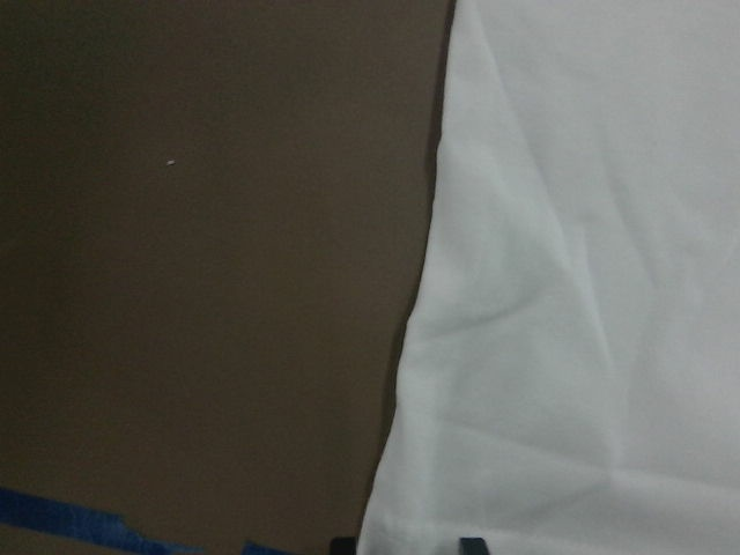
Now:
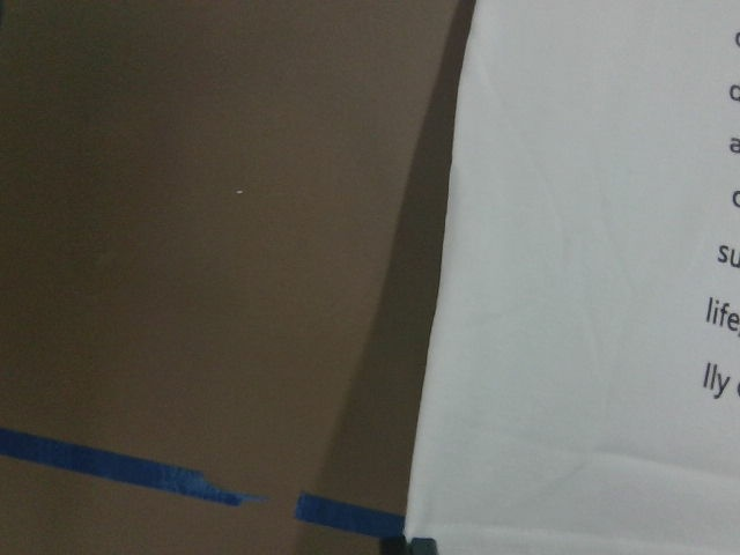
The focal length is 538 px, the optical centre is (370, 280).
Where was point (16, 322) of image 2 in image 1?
out of view
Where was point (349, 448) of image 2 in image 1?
[304, 486]
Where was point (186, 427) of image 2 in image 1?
[102, 460]
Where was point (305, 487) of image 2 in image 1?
[249, 535]
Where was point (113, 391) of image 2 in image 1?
[13, 416]
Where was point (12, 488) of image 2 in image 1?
out of view
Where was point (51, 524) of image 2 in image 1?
out of view
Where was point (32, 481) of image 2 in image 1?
out of view
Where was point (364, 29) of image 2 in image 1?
out of view
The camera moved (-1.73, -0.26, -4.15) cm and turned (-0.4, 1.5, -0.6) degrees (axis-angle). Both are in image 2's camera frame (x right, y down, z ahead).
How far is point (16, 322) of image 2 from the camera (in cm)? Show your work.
Same point in image 1: out of view, so can't triangulate
Depth ≈ 20.2 cm
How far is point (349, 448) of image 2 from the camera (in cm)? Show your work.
Same point in image 1: (304, 486)
Lens distortion: small
Without the rotation = (304, 486) rotated by (0.4, -1.5, 0.6) degrees = (288, 482)
Disparity in x = 288 − 349 = -61 px
Pixels from centre = 288 − 370 = -82 px
Depth = (focal length × move right − pixels from centre × move ahead) ÷ disparity = (538 × (-1.73) − (-82) × (-4.15)) ÷ (-61) = (-930.74 − 340.3) ÷ (-61) = -1271.04 ÷ (-61) = 20.8 cm
